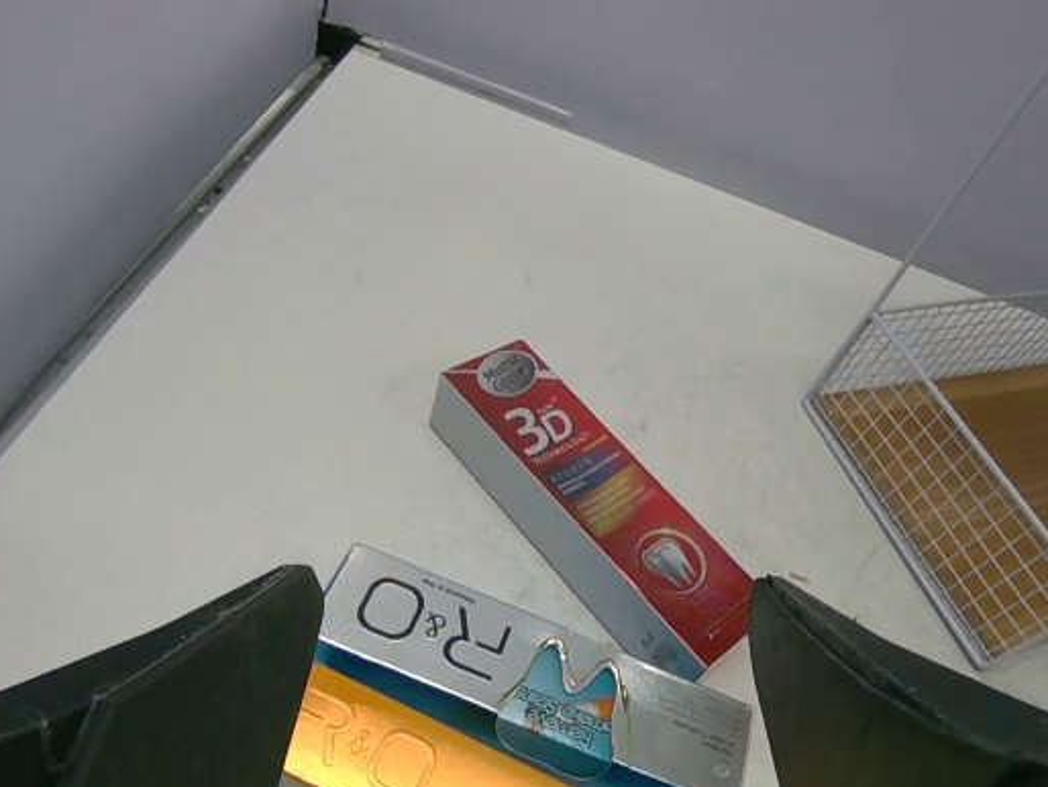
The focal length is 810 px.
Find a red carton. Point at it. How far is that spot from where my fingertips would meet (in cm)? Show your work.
Where the fingertips would meet: pixel (531, 590), depth ≈ 14.9 cm
Red carton: pixel (655, 580), depth ≈ 36.4 cm
Ahead = object depth − fingertip depth = 36.4 − 14.9 = 21.5 cm
Right of the fingertips ≈ 4.9 cm
Down from the fingertips ≈ 2.0 cm
Total distance = √(ahead² + right² + down²) = √(21.5² + 4.9² + 2.0²) = 22.1 cm
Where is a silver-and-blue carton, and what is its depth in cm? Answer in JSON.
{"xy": [651, 743], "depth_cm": 31.9}
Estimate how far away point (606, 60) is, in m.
0.64
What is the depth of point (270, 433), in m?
0.40
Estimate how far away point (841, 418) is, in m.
0.50
